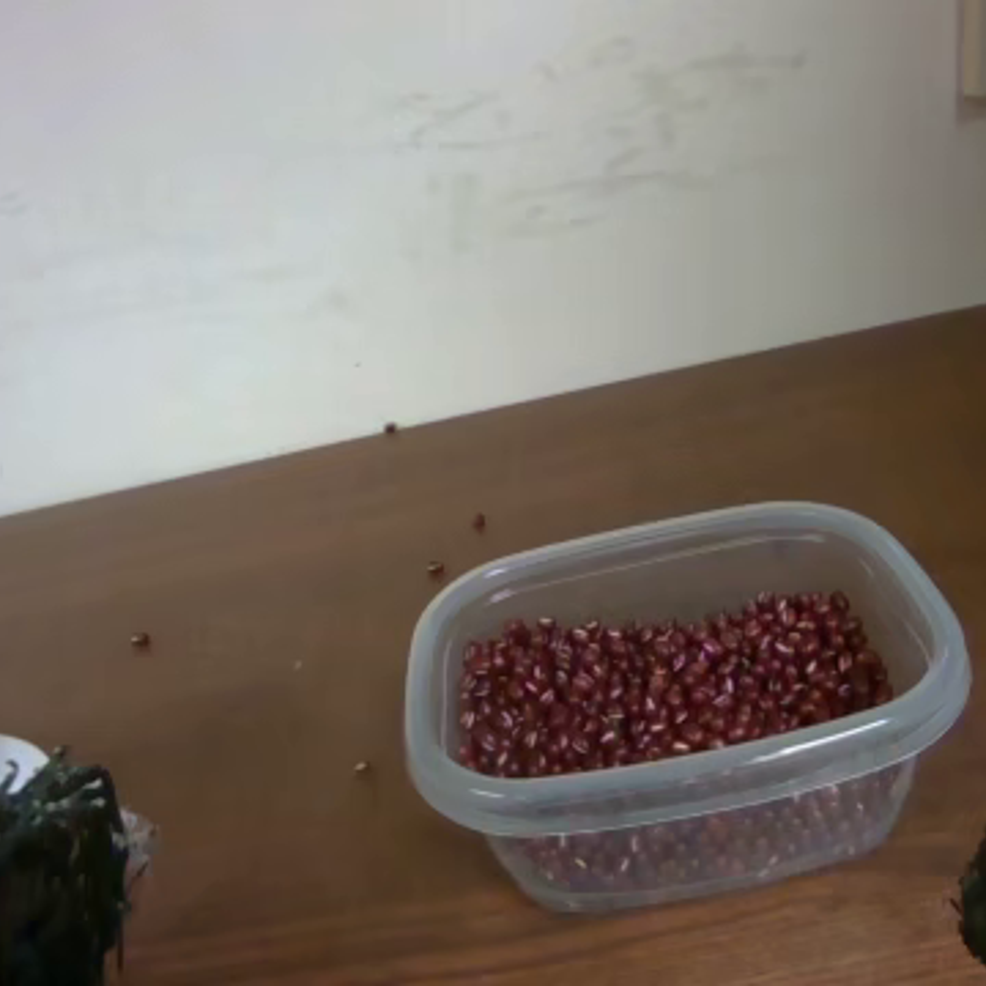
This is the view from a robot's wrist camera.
Width-wise, the bowl at [749, 812] comes in at 0.154 m.
The range from the camera to the bowl at [749, 812] is 0.243 m.
